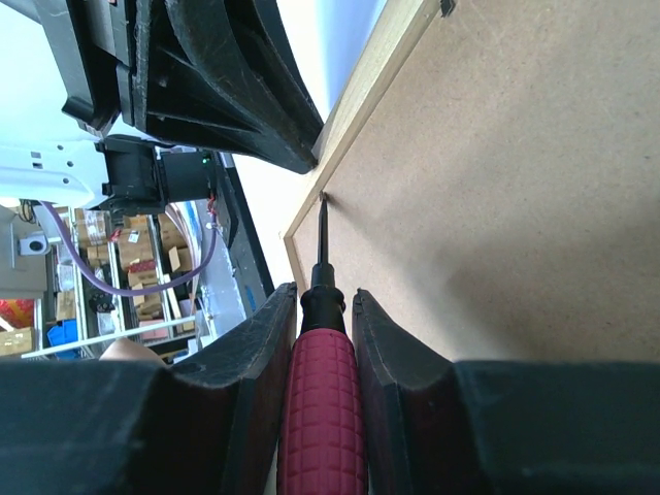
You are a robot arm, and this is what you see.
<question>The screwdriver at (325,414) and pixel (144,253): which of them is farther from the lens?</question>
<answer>pixel (144,253)</answer>
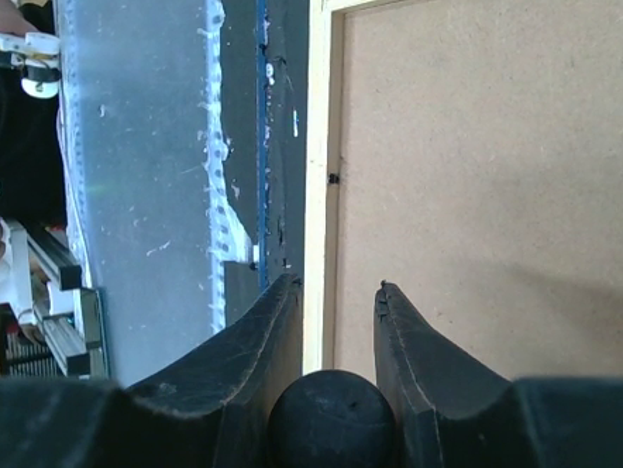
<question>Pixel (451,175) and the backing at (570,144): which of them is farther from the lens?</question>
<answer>pixel (451,175)</answer>
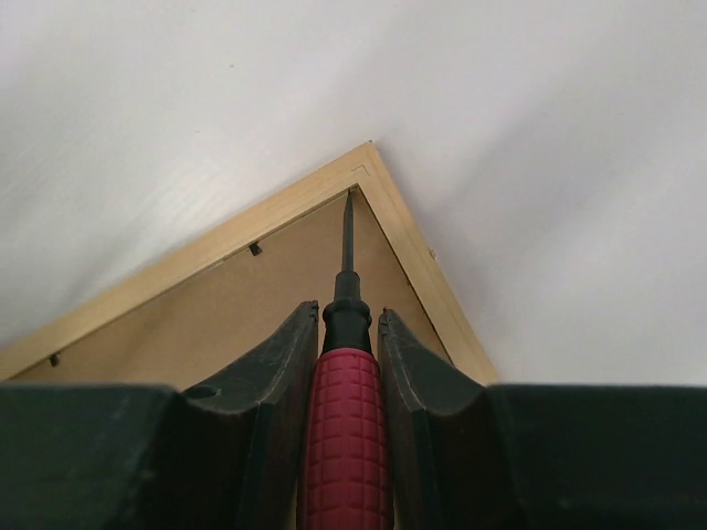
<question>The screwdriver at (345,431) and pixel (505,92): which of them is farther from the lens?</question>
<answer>pixel (505,92)</answer>
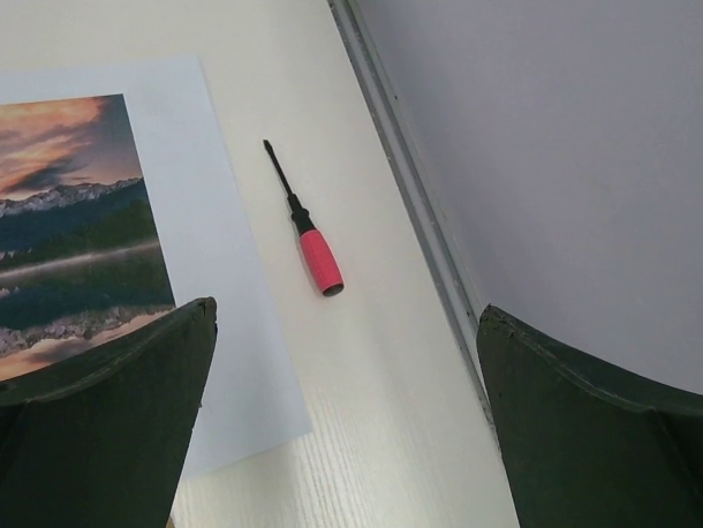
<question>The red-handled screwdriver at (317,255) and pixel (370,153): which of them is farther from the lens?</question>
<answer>pixel (370,153)</answer>
